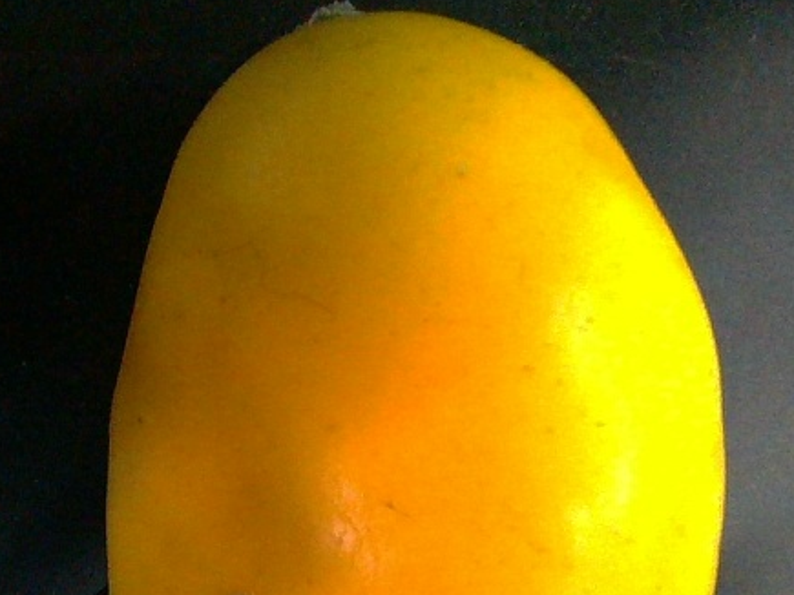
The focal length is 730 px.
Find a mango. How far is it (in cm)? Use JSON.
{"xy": [411, 448], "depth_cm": 6.0}
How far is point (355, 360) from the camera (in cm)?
6.0
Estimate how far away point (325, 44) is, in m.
0.07
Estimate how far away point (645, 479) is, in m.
0.06
